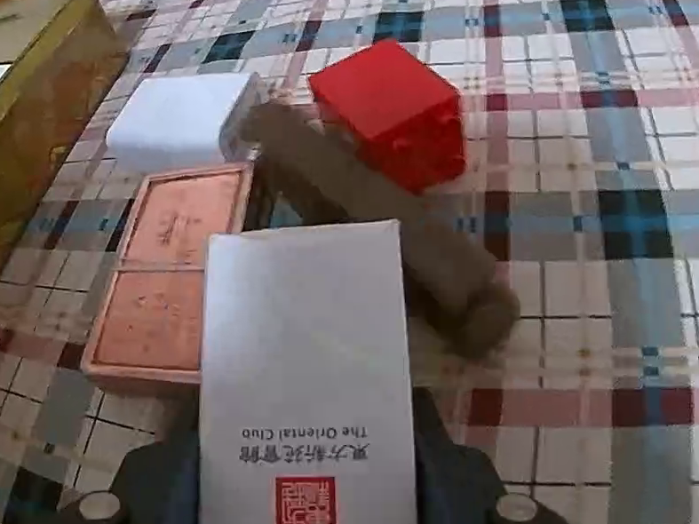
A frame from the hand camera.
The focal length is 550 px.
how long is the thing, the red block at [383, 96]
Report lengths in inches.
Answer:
about 1.9 inches
